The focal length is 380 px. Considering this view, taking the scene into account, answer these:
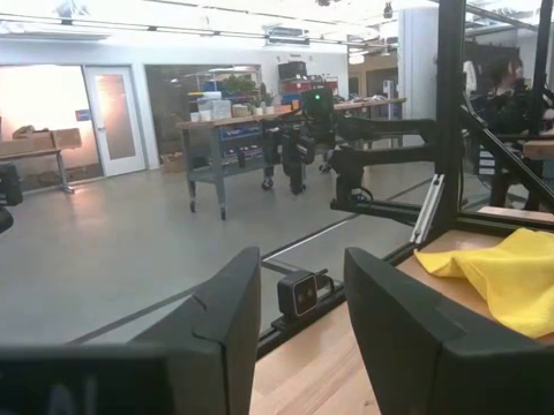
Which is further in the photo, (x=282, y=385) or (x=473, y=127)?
(x=473, y=127)

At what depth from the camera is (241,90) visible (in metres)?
5.31

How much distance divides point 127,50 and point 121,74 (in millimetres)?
370

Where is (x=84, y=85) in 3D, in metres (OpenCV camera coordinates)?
(-2.846, -1.802, 5.424)

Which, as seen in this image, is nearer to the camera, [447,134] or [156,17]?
[447,134]

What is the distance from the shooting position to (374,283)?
0.08 meters

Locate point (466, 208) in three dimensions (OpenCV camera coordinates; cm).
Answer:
(38.9, 0.1, 78.4)

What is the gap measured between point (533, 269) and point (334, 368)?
0.30 meters

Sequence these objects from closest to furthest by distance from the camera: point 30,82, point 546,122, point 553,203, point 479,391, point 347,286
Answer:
point 479,391 → point 347,286 → point 553,203 → point 546,122 → point 30,82

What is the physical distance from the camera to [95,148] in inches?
220.04

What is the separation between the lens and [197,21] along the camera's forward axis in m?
5.70

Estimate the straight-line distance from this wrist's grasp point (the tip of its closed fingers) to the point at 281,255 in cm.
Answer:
313.3

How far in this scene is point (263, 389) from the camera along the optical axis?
1.207 ft

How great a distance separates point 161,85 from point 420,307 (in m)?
6.41

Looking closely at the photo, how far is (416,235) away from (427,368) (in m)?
0.69

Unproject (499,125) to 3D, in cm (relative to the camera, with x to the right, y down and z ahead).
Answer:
(118.4, -44.1, 204.2)

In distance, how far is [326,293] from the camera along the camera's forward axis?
0.53 m

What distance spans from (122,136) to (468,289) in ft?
19.84

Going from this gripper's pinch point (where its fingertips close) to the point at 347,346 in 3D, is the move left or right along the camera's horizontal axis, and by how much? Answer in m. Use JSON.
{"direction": "right", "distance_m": 0.073}

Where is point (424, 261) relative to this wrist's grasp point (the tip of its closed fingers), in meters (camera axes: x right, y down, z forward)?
(0.228, 0.067, 0.498)

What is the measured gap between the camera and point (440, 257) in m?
0.60

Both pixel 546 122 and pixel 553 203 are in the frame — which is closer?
pixel 553 203

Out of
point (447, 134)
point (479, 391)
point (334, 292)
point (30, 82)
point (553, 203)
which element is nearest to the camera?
point (479, 391)

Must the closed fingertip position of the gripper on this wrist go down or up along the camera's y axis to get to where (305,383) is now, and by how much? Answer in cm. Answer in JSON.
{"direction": "down", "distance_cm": 15.5}

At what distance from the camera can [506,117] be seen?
2.02 meters

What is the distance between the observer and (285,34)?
5.82 m
